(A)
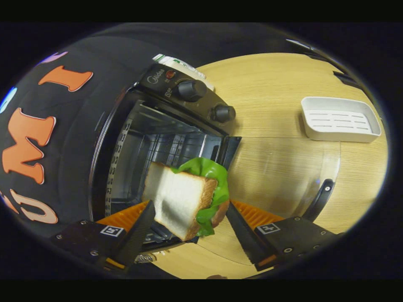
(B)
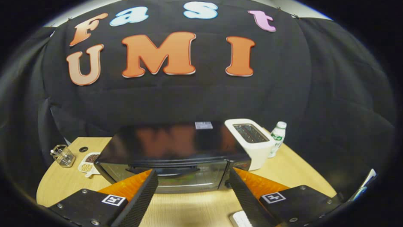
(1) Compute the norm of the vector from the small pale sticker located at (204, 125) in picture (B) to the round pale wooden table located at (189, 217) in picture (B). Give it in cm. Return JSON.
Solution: {"estimate_cm": 33.0}
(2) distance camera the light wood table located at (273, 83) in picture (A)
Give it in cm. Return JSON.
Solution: {"estimate_cm": 22.4}
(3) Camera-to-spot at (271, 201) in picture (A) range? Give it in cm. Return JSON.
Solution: {"estimate_cm": 17.0}
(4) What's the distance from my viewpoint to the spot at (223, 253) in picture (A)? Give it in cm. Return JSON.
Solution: {"estimate_cm": 17.9}
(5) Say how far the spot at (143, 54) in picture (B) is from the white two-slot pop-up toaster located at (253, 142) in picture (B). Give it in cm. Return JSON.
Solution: {"estimate_cm": 64.9}
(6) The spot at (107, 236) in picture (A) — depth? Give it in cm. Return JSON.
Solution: {"estimate_cm": 5.4}
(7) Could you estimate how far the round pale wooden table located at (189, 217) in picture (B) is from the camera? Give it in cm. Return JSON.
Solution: {"estimate_cm": 27.6}
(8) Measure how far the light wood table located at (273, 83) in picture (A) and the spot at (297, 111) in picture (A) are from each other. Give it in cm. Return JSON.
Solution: {"estimate_cm": 9.3}
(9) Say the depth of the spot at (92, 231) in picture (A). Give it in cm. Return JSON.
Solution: {"estimate_cm": 5.3}
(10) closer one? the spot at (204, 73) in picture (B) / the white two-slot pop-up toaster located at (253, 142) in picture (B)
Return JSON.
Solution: {"estimate": "white two-slot pop-up toaster located at (253, 142) in picture (B)"}
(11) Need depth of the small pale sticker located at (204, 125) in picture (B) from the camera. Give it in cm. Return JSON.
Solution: {"estimate_cm": 46.2}
